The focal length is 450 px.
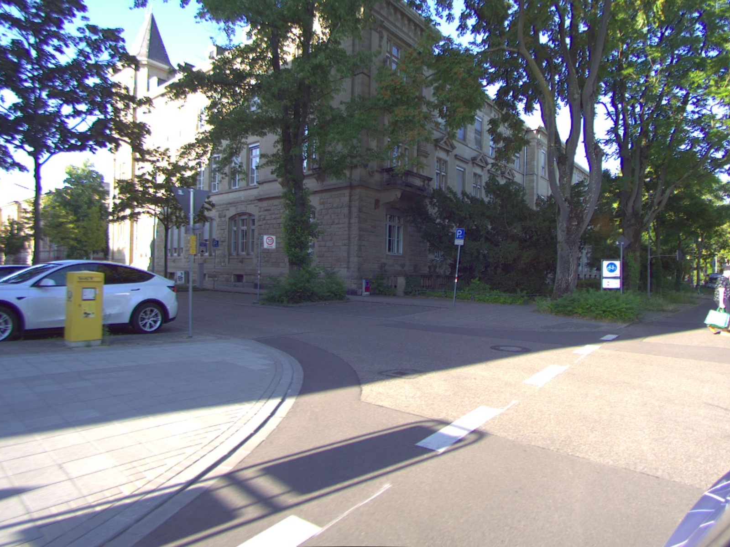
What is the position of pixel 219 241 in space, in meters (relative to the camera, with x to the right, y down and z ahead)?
(-9.81, -2.07, 30.22)

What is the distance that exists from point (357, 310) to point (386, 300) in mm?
3674

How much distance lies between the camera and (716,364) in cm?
762

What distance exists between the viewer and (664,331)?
12.9m

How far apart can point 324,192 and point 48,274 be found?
18.6 m

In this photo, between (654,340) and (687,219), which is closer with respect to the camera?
(654,340)

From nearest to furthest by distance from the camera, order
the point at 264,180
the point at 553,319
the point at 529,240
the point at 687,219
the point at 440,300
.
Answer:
the point at 553,319 < the point at 440,300 < the point at 529,240 < the point at 264,180 < the point at 687,219

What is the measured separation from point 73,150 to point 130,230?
35.2m

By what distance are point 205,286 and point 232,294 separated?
22.2 ft

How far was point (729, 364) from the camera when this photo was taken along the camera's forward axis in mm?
7587

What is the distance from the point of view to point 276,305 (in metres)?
19.1

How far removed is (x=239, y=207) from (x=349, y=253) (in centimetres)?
1180

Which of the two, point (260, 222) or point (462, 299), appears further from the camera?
point (260, 222)

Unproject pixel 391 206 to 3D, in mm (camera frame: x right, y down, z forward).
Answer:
(1612, -3931, 27546)

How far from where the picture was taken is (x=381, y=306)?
60.9ft

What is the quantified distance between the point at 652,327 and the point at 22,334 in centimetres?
1689

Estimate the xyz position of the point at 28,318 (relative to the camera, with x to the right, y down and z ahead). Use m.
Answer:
(-6.40, 0.83, 8.49)

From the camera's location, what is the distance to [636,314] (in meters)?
16.1

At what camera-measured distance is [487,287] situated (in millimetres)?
22623

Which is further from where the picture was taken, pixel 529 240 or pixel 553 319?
pixel 529 240

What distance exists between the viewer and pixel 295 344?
9.26m

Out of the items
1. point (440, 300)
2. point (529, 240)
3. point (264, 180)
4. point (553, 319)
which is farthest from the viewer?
point (264, 180)

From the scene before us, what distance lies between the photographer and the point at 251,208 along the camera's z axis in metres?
31.8
